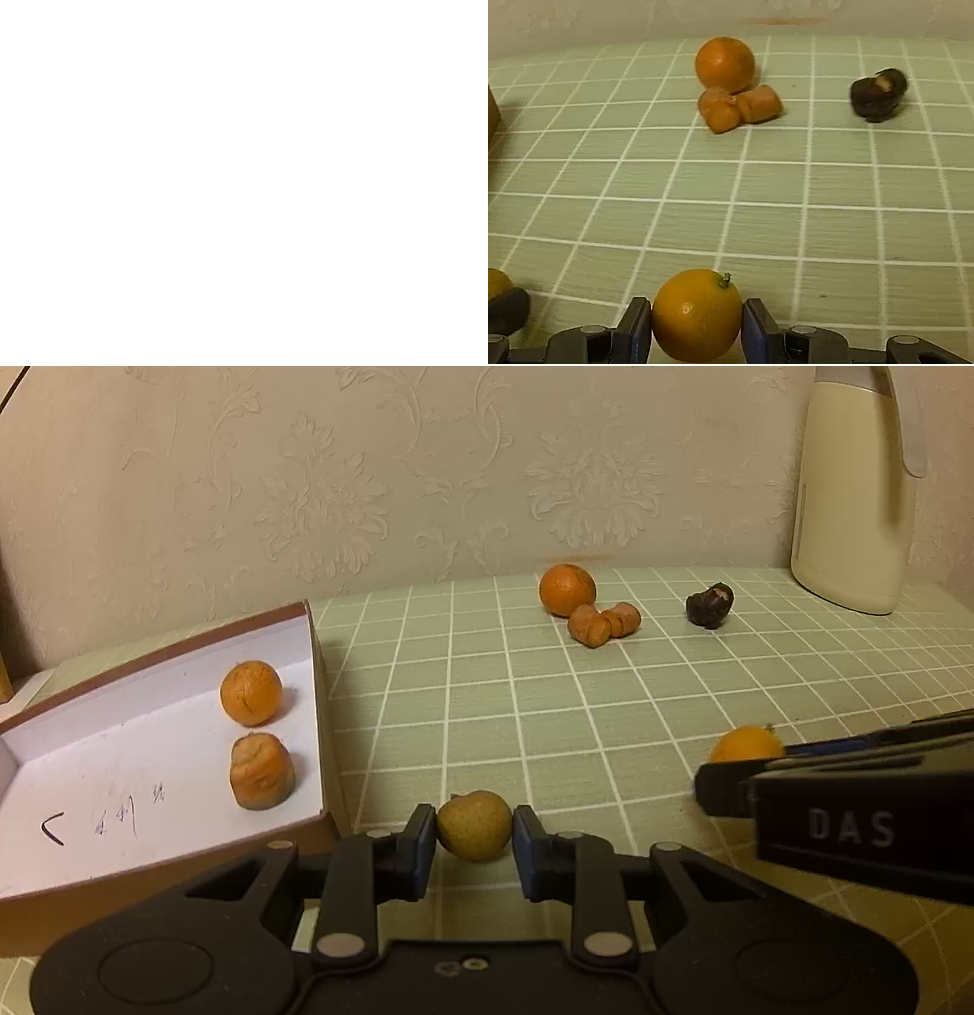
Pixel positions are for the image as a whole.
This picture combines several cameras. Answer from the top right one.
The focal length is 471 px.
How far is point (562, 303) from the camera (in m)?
0.211
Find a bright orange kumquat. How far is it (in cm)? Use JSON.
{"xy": [696, 316], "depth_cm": 13.0}
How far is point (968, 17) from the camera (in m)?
0.349
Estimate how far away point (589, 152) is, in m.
0.303
